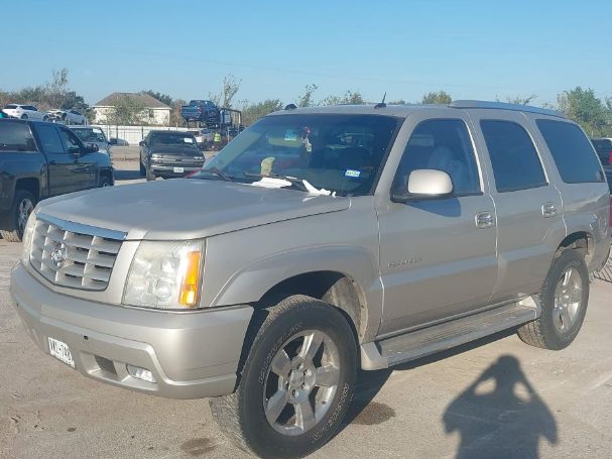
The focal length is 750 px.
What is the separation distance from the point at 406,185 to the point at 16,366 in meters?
3.24

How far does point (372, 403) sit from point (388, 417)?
10.3 inches

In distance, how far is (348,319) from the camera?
460 centimetres

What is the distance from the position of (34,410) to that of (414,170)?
292 cm

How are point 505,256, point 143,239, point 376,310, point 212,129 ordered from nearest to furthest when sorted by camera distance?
1. point 143,239
2. point 376,310
3. point 505,256
4. point 212,129

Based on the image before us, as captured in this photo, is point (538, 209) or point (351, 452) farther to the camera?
point (538, 209)

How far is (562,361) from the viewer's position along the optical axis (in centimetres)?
635

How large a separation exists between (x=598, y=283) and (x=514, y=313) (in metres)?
4.46

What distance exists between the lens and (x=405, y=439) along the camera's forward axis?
15.3 feet

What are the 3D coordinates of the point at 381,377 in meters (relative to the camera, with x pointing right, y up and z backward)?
(0.58, -1.14, -5.76)

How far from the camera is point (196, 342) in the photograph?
3698 millimetres

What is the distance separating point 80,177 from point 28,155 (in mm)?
1917

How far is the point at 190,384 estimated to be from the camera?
3743 mm

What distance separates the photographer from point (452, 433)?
15.6 feet

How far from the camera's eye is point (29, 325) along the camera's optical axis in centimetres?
439

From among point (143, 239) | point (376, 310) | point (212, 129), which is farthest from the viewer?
point (212, 129)

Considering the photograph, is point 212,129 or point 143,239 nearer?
point 143,239

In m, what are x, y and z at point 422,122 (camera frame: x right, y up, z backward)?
(0.81, 0.74, -5.24)

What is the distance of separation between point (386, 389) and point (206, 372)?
2111 mm

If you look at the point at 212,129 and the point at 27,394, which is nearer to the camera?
the point at 27,394

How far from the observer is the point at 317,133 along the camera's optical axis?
5.34 metres

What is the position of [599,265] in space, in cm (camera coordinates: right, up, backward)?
(276, -34, -706)

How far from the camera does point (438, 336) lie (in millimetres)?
5146
